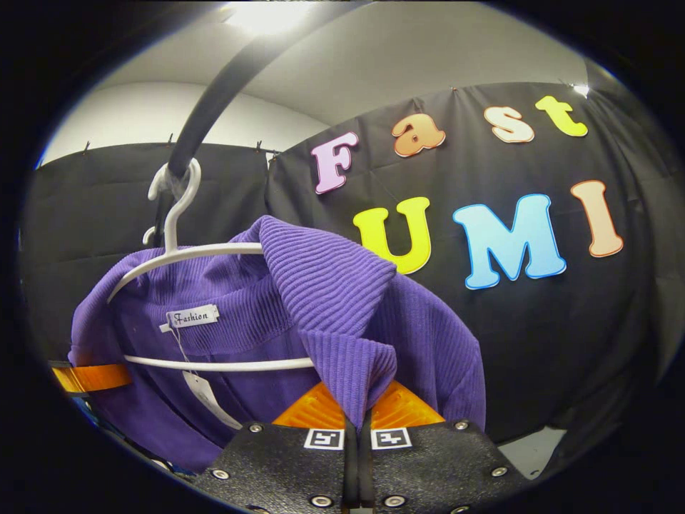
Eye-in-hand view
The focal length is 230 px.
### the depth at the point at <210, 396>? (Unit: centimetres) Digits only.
13.6

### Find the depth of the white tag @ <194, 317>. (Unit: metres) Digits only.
0.148

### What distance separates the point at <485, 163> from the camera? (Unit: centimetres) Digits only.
68.0

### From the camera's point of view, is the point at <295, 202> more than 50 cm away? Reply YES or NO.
YES.

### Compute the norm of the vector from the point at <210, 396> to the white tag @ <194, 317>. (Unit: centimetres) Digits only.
8.1

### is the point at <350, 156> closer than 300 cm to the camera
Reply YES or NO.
YES.

